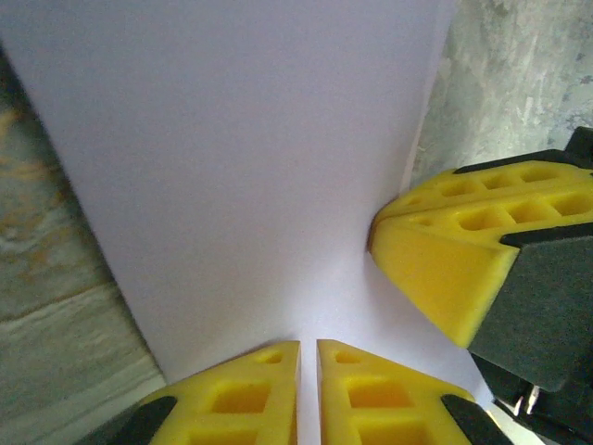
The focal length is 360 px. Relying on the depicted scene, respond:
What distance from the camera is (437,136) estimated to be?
13.7 centimetres

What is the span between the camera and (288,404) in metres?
0.062

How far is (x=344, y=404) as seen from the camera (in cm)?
6.1

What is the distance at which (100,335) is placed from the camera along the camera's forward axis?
2.08 inches

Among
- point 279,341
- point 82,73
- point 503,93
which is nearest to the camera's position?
point 82,73

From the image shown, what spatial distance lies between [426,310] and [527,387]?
31.3 centimetres

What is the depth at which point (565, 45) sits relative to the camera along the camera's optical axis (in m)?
0.318

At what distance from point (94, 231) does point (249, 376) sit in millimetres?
42

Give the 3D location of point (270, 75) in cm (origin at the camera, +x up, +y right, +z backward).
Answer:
(2.5, -0.5, -6.1)

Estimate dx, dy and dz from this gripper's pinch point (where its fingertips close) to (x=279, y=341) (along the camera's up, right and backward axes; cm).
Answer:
(0.5, -0.7, 0.0)

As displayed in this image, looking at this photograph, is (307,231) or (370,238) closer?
(307,231)

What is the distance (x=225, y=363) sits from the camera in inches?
3.05

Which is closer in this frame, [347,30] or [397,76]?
[347,30]

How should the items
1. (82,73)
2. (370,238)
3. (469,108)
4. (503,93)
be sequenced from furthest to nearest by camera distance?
(503,93)
(469,108)
(370,238)
(82,73)

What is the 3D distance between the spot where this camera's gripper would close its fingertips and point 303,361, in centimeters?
1.6

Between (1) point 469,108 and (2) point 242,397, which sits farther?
(1) point 469,108

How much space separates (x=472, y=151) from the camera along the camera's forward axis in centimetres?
18.4

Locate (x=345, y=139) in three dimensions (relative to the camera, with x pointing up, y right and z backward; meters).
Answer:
(0.020, 0.010, -0.086)

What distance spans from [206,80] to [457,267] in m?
0.076

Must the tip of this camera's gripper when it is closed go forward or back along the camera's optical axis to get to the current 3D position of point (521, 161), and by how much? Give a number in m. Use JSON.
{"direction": "forward", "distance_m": 0.026}

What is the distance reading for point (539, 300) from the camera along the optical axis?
3.57 inches

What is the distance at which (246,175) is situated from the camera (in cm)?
6.5

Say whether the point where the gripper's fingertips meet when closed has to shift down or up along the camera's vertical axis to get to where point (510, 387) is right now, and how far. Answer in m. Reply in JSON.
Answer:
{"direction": "down", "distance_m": 0.121}

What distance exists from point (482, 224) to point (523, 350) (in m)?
0.036

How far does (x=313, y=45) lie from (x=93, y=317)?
0.191 feet

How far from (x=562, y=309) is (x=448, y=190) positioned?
47 millimetres

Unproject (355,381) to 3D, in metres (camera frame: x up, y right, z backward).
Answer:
(-0.031, 0.011, -0.070)
